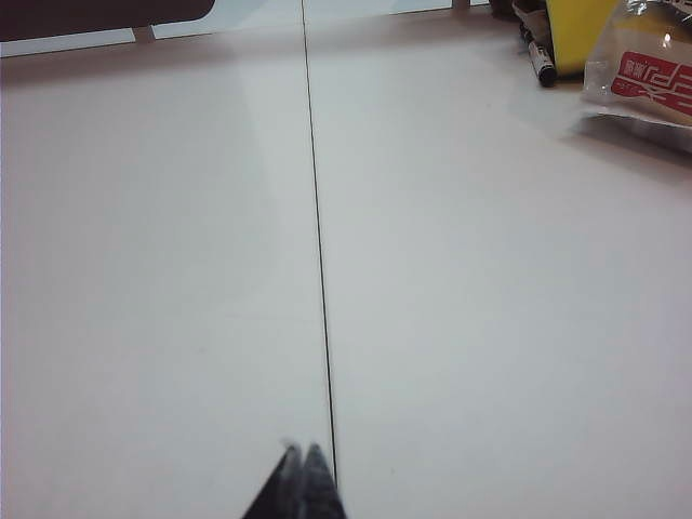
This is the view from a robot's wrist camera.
Q1. how far is the hand from the red-and-white packet at (647, 76) at the finger tips
A1. 35.3 cm from the fingertips.

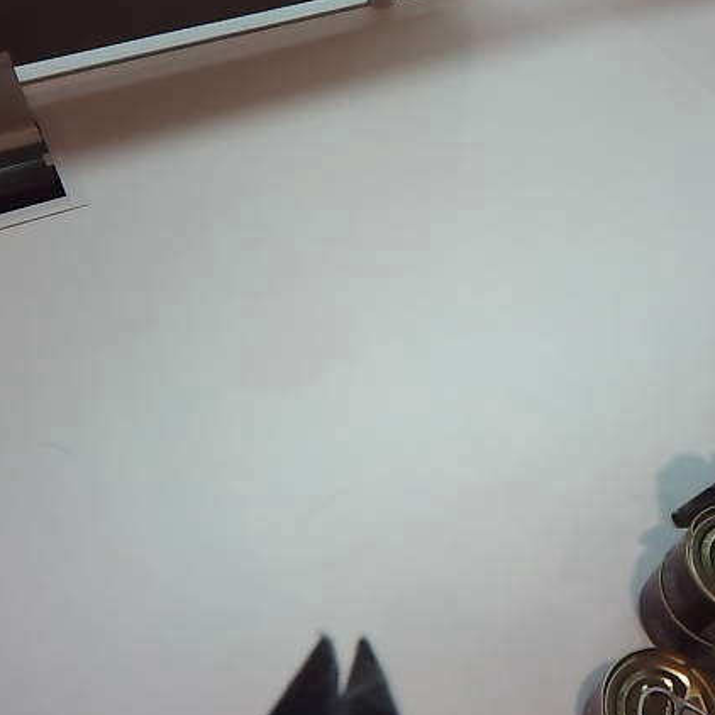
Q2. how far is the hand from the lone can at (663, 712) at the finger tips
A2. 28.2 cm from the fingertips.

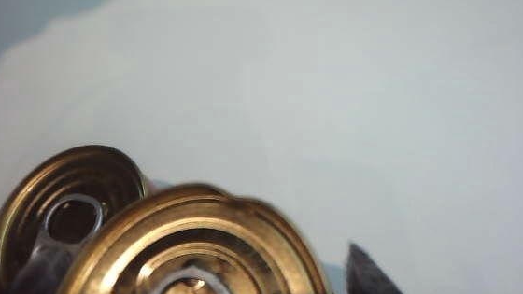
Q3. how far is the hand from the lone can at (65, 215) at the finger tips
A3. 6.3 cm from the fingertips.

